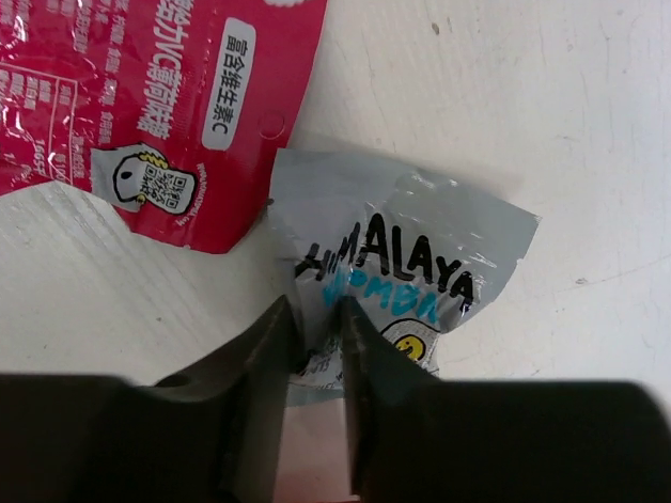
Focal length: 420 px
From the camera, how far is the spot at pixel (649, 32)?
133 millimeters
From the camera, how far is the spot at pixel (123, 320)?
137 millimeters
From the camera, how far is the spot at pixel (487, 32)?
122 millimeters
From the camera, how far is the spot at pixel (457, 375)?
187 millimeters
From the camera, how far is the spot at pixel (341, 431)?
187 millimeters
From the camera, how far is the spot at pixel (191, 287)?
138 millimeters
